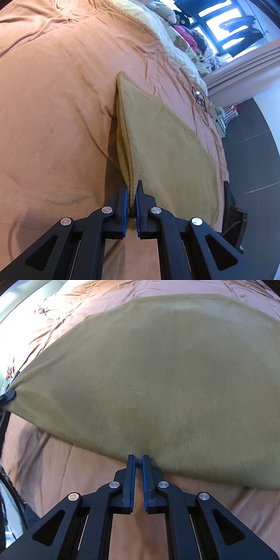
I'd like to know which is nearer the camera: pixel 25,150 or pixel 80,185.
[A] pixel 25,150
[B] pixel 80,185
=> [A] pixel 25,150
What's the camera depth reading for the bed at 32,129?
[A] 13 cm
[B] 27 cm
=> [A] 13 cm
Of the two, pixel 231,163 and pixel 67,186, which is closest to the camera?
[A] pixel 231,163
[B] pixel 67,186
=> [B] pixel 67,186
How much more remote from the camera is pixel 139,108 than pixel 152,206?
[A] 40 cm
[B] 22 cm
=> [B] 22 cm
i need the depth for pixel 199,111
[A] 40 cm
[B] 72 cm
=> [B] 72 cm
